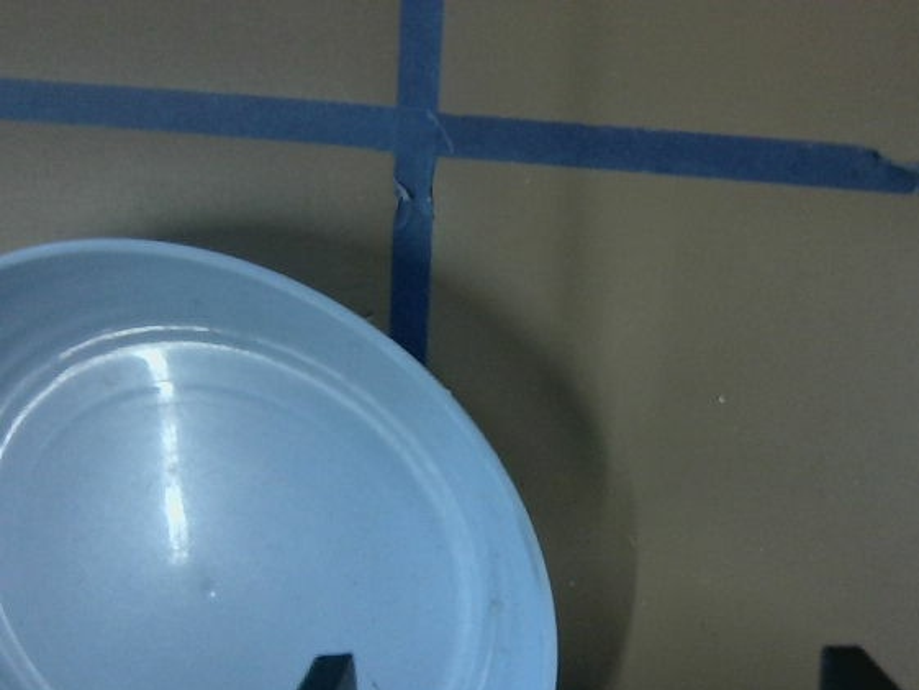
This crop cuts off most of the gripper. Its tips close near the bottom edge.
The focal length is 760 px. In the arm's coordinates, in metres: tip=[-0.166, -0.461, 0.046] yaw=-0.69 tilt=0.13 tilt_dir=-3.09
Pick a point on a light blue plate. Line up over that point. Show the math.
Light blue plate: at (246, 492)
Where the gripper would land: (588, 573)
Gap right in the image ≈ -0.092 m
Gap up in the image ≈ 0.022 m
Image right, in the arm's axes = (cos(yaw), sin(yaw)) = (cos(-0.69), sin(-0.69)) = (0.771, -0.637)
Image up, in the arm's axes = (-sin(yaw), cos(yaw)) = (0.637, 0.771)
Move = gap right × image right + gap up × image up = -0.092 × (0.771, -0.637) + 0.022 × (0.637, 0.771) = (-0.057, 0.076) m
Target = tip + move = (-0.166, -0.461) + (-0.057, 0.076) = (-0.223, -0.385) m
Distance to move = √((-0.057)² + 0.076²) = 0.095 m
Lined up to begin with (within 0.02 m)? 0.095 ≥ 0.02, so no
